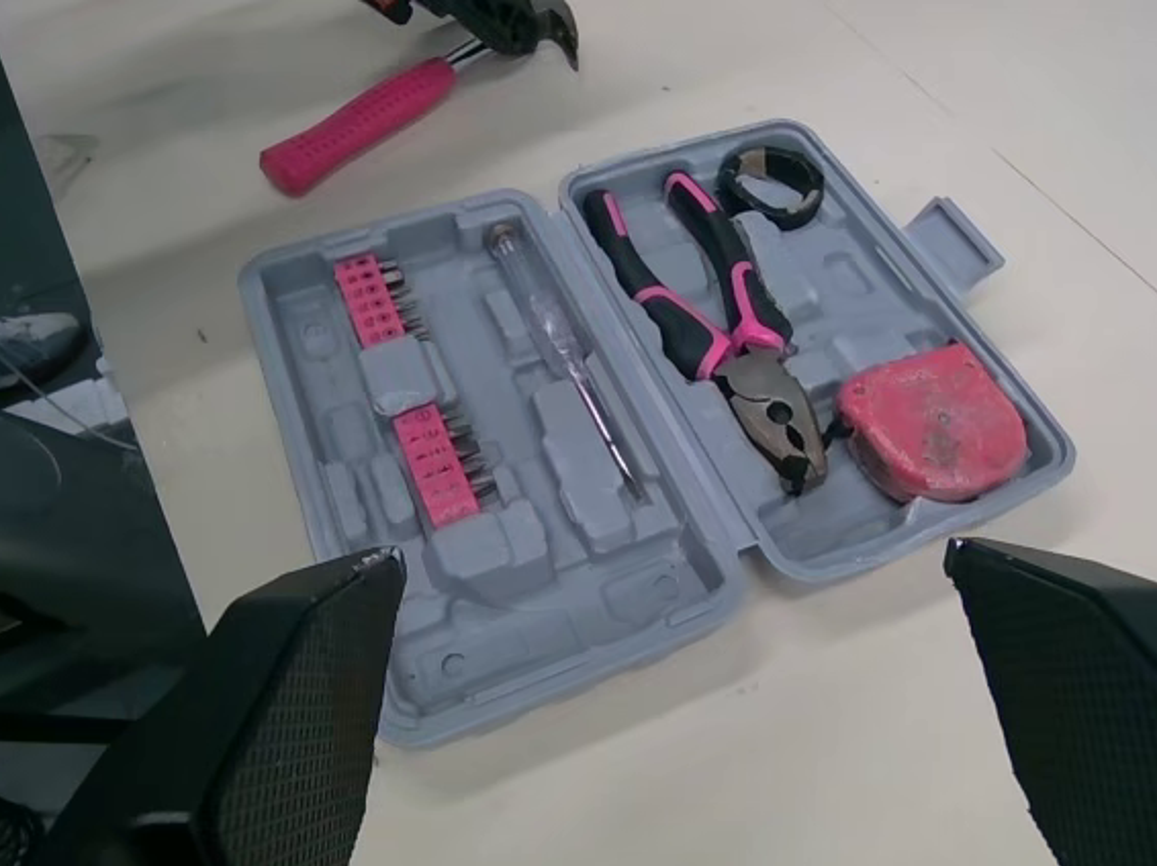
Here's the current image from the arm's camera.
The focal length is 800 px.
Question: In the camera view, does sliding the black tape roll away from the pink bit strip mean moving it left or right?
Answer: right

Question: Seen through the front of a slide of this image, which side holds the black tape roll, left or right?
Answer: right

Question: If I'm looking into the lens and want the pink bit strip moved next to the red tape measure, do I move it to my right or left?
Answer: left

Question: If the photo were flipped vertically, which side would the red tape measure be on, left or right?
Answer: right

